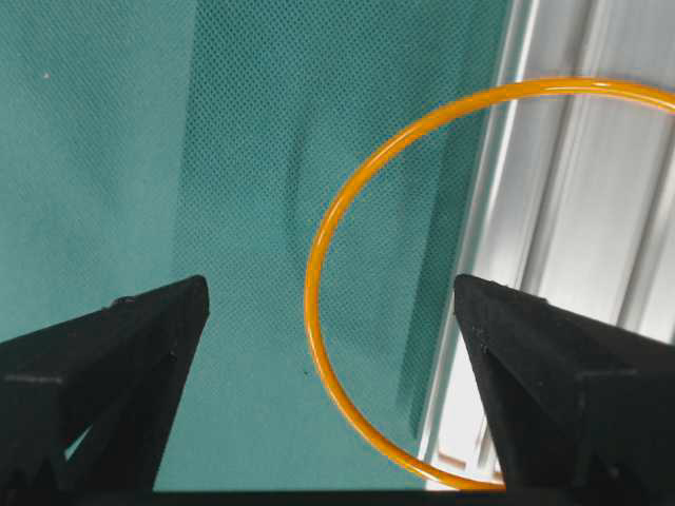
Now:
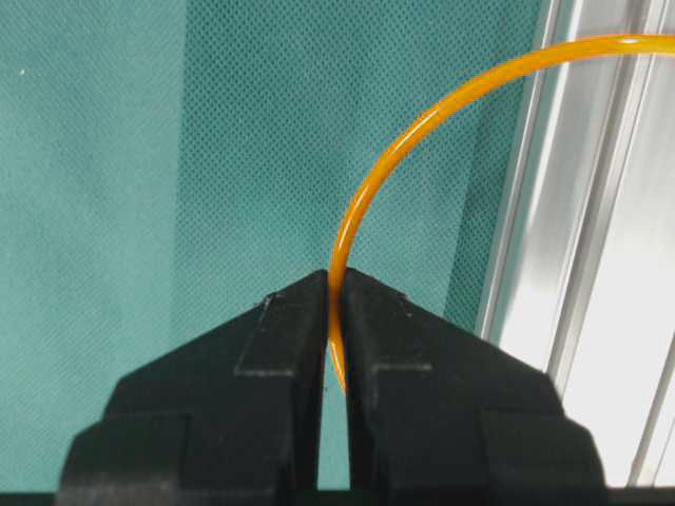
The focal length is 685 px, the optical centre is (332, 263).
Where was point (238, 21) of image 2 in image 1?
[239, 38]
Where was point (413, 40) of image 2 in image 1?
[391, 60]
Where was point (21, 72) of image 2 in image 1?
[45, 76]
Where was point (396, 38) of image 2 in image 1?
[376, 58]
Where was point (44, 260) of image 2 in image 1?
[55, 246]
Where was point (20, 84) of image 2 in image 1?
[43, 87]
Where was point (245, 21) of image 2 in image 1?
[245, 39]
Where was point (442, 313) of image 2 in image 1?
[412, 305]
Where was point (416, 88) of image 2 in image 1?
[392, 102]
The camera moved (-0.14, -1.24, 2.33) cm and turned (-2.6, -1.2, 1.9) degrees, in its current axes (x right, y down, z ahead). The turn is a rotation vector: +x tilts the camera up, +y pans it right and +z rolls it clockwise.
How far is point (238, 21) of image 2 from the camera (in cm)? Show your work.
Match in image 1: (239, 38)
Lens distortion: small
Without the rotation = (239, 38) rotated by (2.6, 1.2, -1.9) degrees = (244, 7)
Disparity in y = 7 − 21 = -14 px
Pixels from centre = 7 − 263 = -256 px
Depth = (focal length × move down − pixels from centre × move ahead) ÷ disparity = (685 × (-1.24) − (-256) × 2.33) ÷ (-14) = (-849.4 − (-596.48)) ÷ (-14) = -252.92 ÷ (-14) = 18.1 cm
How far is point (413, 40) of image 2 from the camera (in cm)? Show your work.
Match in image 1: (391, 60)
Lens distortion: small
Without the rotation = (391, 60) rotated by (2.6, 1.2, -1.9) degrees = (399, 23)
Disparity in y = 23 − 40 = -17 px
Pixels from centre = 23 − 263 = -240 px
Depth = (focal length × move down − pixels from centre × move ahead) ÷ disparity = (685 × (-1.24) − (-240) × 2.33) ÷ (-17) = (-849.4 − (-559.2)) ÷ (-17) = -290.2 ÷ (-17) = 17.1 cm
